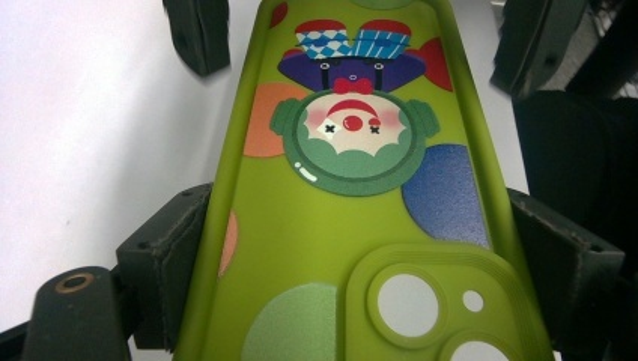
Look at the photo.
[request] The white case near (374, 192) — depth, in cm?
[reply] No white case in view
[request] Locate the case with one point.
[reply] (339, 226)
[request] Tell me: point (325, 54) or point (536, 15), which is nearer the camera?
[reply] Point (536, 15)
